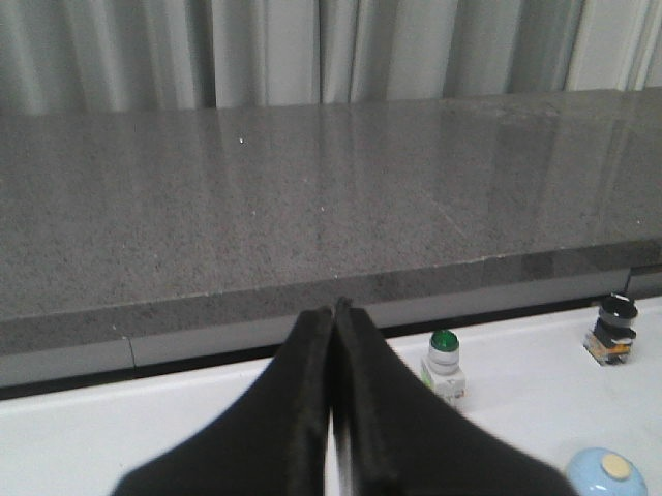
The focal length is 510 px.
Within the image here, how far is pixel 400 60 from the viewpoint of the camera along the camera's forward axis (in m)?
1.128

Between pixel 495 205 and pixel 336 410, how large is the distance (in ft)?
1.965

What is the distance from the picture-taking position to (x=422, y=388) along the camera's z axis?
80mm

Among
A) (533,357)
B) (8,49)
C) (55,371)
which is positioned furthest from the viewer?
(8,49)

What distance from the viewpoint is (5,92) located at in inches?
38.08

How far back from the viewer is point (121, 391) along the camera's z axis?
1.661ft

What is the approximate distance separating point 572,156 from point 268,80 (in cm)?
59.9

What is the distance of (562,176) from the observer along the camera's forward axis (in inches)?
29.29

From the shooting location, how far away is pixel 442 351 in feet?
1.476

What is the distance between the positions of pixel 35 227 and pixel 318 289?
13.66 inches

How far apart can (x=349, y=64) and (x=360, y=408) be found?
105.8 centimetres

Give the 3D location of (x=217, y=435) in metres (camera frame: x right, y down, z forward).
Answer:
(-0.015, 0.028, 0.067)

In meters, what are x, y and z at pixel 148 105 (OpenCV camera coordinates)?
(-0.377, -0.245, 1.048)

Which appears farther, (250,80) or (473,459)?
(250,80)

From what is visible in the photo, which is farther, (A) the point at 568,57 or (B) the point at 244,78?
(A) the point at 568,57

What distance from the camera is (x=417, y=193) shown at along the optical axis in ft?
2.264

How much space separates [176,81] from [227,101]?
0.342 feet

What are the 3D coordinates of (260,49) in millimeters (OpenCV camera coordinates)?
(-145, -356, 1029)

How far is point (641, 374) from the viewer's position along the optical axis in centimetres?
52.9

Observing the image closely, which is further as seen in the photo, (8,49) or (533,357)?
(8,49)

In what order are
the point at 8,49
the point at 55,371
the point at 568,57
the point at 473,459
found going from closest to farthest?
the point at 473,459 → the point at 55,371 → the point at 8,49 → the point at 568,57

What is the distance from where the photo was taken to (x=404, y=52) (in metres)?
1.123

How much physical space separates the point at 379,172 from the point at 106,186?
38.6 centimetres
